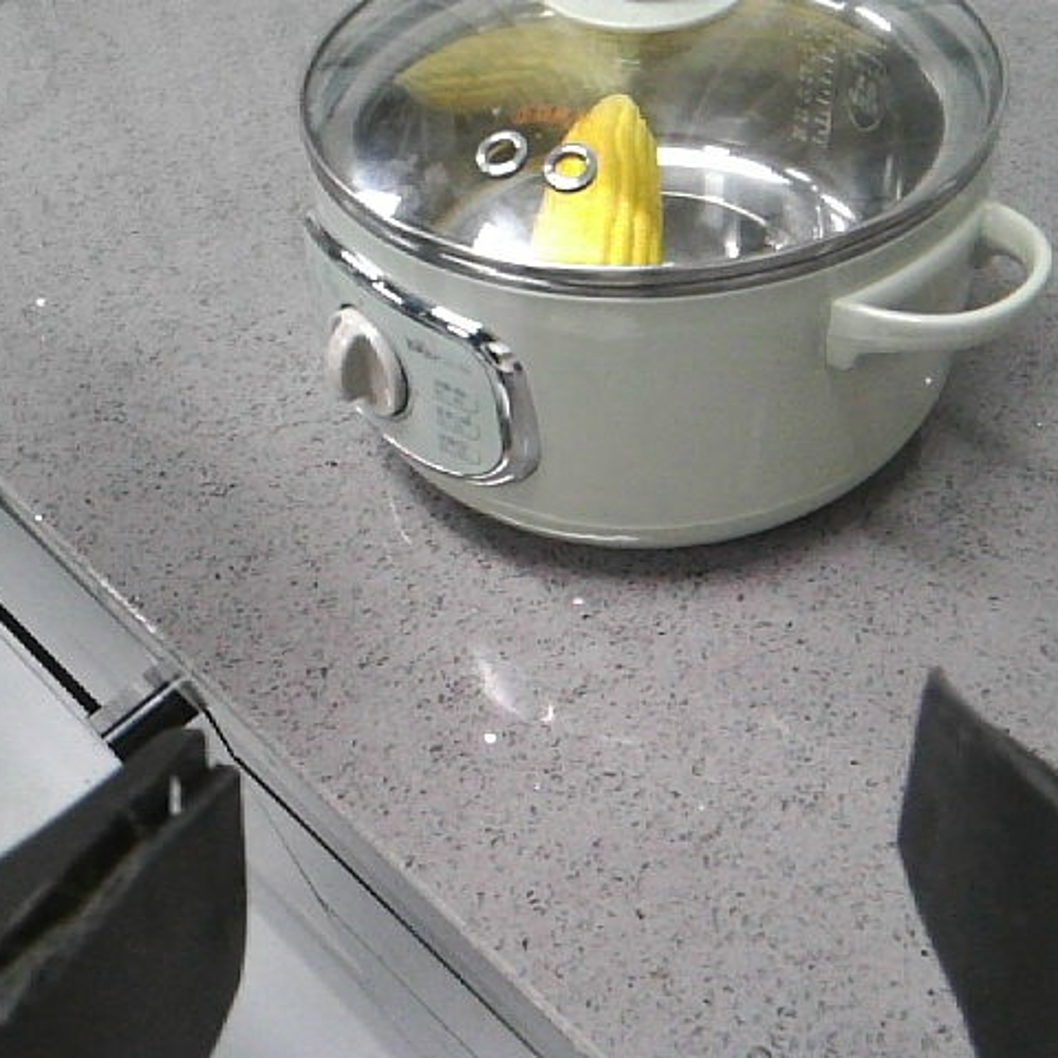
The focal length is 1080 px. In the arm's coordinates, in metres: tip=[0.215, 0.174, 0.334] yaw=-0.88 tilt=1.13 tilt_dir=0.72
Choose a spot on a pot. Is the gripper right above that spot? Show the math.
Pot: at (684, 419)
Going straight down, the gripper lands: below the image
Offset right in the image ≈ 0.032 m
Offset up in the image ≈ 0.197 m
Image right, in the arm's axes = (cos(yaw), sin(yaw)) = (cos(-0.88), sin(-0.88)) = (0.637, -0.771)
Image up, in the arm's axes = (-sin(yaw), cos(yaw)) = (0.771, 0.637)
Move = offset right × image right + offset up × image up = 0.032 × (0.637, -0.771) + 0.197 × (0.771, 0.637) = (0.172, 0.101) m
Goal = tip + move = (0.215, 0.174) + (0.172, 0.101) = (0.387, 0.275) m
Distance to move = √(0.172² + 0.101²) = 0.199 m
Lined up (within 0.02 m)? 0.199 ≥ 0.02, so no
